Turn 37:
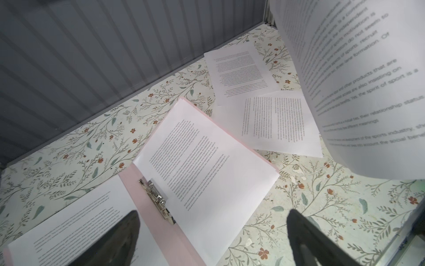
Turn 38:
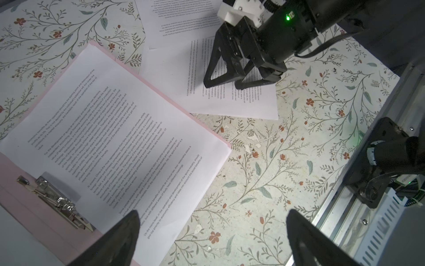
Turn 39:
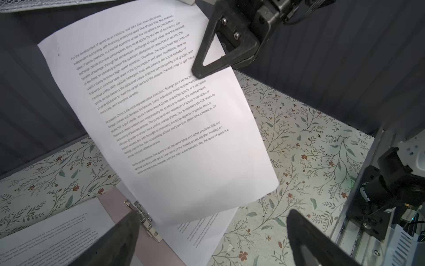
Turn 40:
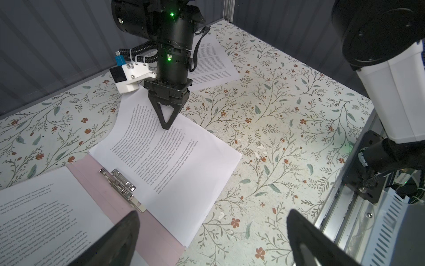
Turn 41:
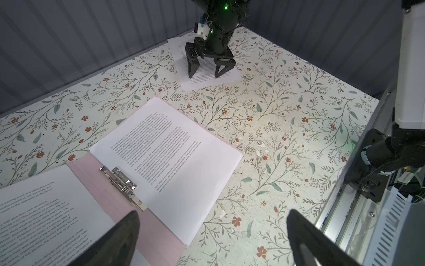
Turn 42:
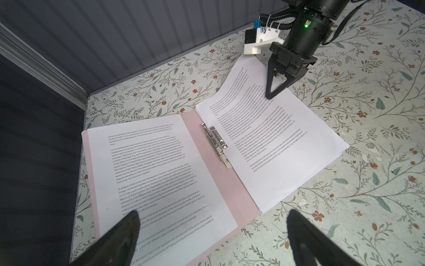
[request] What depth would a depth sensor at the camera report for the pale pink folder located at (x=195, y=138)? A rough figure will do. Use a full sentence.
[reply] From where the picture was taken, the pale pink folder located at (x=195, y=138) is about 0.39 m away.
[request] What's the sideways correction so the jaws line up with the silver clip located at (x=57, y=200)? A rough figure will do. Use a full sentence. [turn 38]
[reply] Seen from the wrist camera, the silver clip located at (x=57, y=200) is offset from the fingertips by 0.24 m left.
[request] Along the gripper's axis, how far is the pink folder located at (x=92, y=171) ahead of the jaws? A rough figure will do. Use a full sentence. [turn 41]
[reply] In the gripper's forward direction, the gap from the tips to the pink folder located at (x=92, y=171) measures 0.20 m.
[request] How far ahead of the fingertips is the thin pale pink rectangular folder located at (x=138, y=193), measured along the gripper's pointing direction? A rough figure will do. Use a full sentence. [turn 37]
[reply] The fingertips would draw even with the thin pale pink rectangular folder located at (x=138, y=193) after a forward move of 0.21 m.
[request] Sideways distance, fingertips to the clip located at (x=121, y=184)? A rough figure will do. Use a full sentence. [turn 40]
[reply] The sideways correction needed to align the end effector with the clip located at (x=121, y=184) is 0.19 m left.
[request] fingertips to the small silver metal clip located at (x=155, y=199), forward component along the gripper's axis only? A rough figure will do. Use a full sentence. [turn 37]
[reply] Ignoring sideways offset, the small silver metal clip located at (x=155, y=199) is ahead of the fingertips along the approach axis by 0.19 m.
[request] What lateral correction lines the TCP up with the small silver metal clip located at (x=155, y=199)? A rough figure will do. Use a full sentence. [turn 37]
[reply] The lateral move that lines the hand up with the small silver metal clip located at (x=155, y=199) is 0.13 m left.
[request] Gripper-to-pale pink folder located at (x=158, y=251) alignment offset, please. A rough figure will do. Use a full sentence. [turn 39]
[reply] The sideways and vertical offset from the gripper's axis to the pale pink folder located at (x=158, y=251) is 0.12 m left and 0.27 m down.
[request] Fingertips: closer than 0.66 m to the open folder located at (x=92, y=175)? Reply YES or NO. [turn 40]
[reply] YES.
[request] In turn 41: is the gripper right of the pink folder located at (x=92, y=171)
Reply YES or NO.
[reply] YES.
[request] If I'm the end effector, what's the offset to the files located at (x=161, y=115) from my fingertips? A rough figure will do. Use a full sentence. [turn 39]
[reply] The hand-frame displacement from the fingertips to the files located at (x=161, y=115) is 0.06 m left, 0.02 m up and 0.12 m forward.
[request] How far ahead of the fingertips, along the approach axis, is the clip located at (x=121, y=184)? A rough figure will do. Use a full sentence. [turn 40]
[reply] The approach-axis offset between the TCP and the clip located at (x=121, y=184) is 0.18 m.
